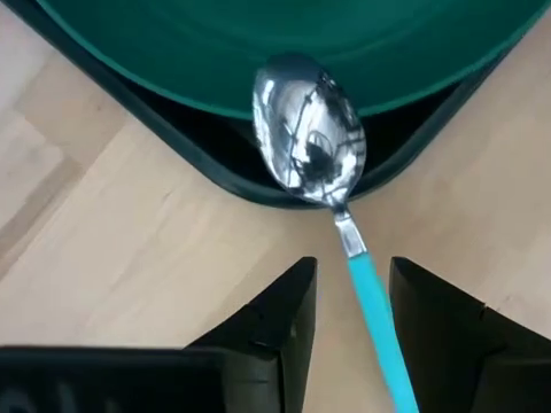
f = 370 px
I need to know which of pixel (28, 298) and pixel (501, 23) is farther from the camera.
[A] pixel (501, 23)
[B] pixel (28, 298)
[B]

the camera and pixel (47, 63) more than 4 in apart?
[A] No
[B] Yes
[B]

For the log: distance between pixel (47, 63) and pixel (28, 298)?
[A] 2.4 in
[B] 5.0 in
[B]

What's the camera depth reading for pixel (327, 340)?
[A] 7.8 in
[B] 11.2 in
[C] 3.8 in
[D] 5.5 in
[A]

